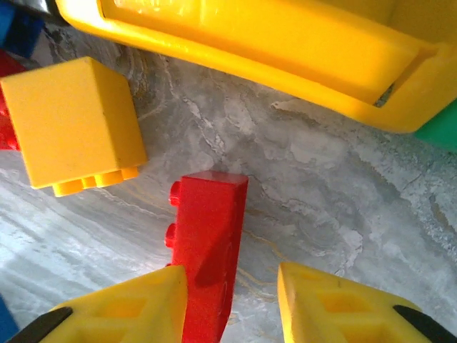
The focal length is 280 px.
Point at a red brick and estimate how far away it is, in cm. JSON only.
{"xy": [206, 243], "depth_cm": 9.7}
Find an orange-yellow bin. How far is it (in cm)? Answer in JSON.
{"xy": [285, 51], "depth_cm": 8.1}
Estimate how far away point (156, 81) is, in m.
0.121
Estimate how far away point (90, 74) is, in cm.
9.1
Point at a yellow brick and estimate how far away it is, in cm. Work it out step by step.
Location: (76, 121)
Edges: (59, 63), (90, 187)
Span in the image = √((90 − 59)² + (187 − 63)²) = 128 px
True span ≈ 4.3 cm
Distance from the camera = focal length × true span ÷ span in the image = 280 × 4.3 ÷ 128 = 9.4 cm
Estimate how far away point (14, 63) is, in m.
0.113
